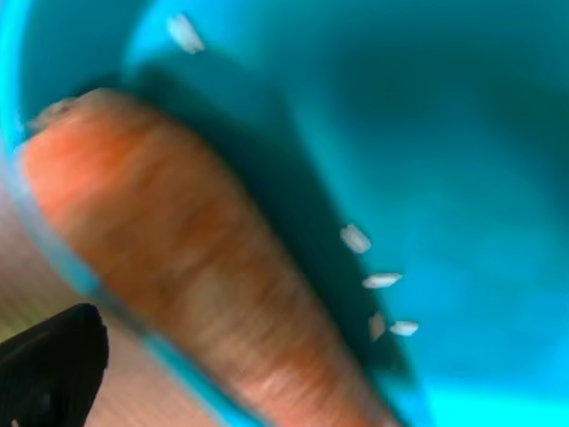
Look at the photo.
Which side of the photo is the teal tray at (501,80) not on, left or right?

left

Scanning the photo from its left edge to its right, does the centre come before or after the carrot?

after

